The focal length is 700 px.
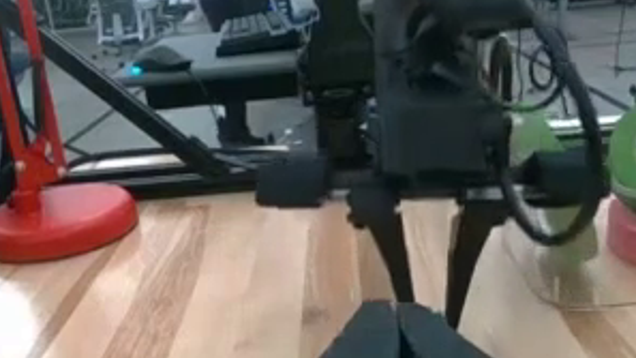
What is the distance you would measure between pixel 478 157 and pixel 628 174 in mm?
250

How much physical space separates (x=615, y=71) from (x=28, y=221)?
12.134 ft

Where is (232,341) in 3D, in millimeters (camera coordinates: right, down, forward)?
(-58, 110, 468)

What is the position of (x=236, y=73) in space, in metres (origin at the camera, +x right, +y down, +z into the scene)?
(-0.135, -0.174, 1.180)

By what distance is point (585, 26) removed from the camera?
14.165 feet

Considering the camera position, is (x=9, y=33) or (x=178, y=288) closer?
(x=178, y=288)

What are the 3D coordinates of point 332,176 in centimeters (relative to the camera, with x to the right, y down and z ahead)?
(0.9, -0.1, 38.6)

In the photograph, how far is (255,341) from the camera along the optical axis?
46.5 cm

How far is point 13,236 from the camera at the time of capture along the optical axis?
0.633 metres

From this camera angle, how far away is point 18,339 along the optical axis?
1.641 feet

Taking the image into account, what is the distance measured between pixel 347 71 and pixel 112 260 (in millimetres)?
292

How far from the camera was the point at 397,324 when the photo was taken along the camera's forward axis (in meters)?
0.093

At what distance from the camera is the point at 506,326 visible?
0.450 meters

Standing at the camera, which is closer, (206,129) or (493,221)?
(493,221)

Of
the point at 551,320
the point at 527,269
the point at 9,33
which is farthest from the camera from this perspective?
the point at 9,33

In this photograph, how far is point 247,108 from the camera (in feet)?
4.006

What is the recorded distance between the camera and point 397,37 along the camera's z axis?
1.178ft

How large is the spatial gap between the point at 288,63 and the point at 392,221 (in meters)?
0.871

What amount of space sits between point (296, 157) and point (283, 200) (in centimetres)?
2.4

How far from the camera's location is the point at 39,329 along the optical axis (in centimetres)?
51.1

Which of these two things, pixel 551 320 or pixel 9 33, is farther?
pixel 9 33

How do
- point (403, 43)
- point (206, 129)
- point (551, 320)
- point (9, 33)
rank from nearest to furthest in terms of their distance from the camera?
1. point (403, 43)
2. point (551, 320)
3. point (9, 33)
4. point (206, 129)

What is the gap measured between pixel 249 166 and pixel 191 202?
77mm
